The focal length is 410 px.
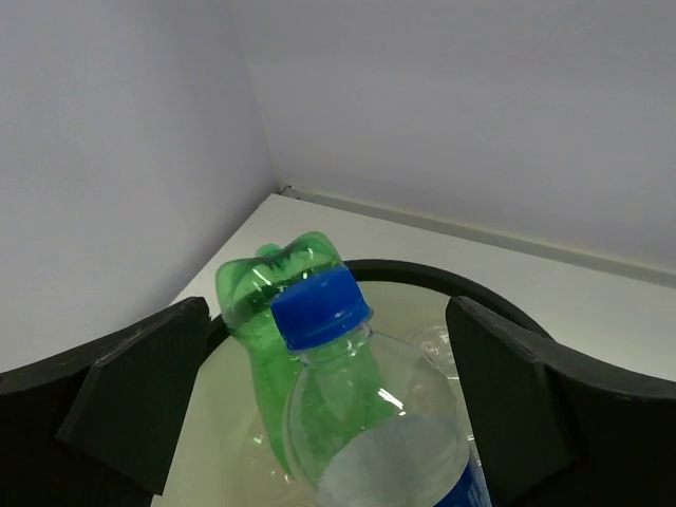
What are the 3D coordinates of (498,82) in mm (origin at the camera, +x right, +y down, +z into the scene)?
(176, -198, 460)

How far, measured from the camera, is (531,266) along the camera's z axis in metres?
0.534

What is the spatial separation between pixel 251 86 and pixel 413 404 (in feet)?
1.949

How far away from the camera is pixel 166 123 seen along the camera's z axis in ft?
1.656

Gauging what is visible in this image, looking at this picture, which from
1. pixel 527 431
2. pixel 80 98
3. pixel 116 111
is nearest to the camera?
pixel 527 431

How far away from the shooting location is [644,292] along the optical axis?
1.596 ft

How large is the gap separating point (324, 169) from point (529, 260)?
33.7cm

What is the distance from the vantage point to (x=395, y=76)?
1.670ft

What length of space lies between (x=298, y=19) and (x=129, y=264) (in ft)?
1.220

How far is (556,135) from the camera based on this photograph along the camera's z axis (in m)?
0.469

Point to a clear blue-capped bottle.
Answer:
(349, 400)

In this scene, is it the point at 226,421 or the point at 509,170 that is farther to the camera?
the point at 509,170

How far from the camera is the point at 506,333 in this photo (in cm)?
10.3

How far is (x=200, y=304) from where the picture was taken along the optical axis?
144 millimetres

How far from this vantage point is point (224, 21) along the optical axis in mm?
542

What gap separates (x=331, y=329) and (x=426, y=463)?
0.169 feet

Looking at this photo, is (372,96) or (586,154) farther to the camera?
(372,96)

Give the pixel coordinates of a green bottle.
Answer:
(263, 296)

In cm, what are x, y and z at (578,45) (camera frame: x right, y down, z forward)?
(23.4, -21.0, 40.2)
